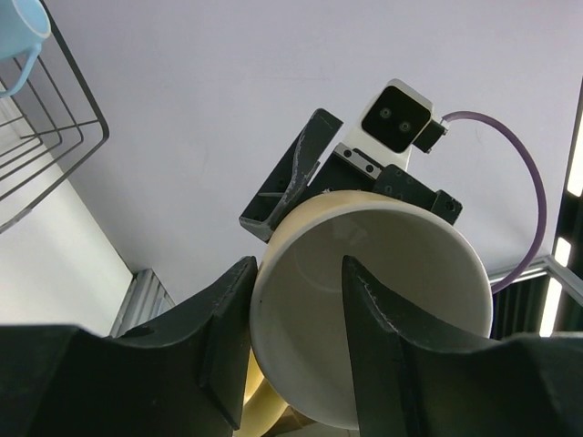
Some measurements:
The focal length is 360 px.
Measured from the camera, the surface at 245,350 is one hundred eighteen millimetres away.
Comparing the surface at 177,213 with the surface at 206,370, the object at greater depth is the surface at 177,213.
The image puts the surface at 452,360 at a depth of forty-four millimetres.
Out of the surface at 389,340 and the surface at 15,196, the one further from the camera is the surface at 15,196.
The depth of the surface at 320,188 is two hundred sixty-six millimetres.
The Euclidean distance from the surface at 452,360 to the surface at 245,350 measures eighty-seven millimetres.
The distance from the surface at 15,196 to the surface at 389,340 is five hundred fifty-five millimetres.
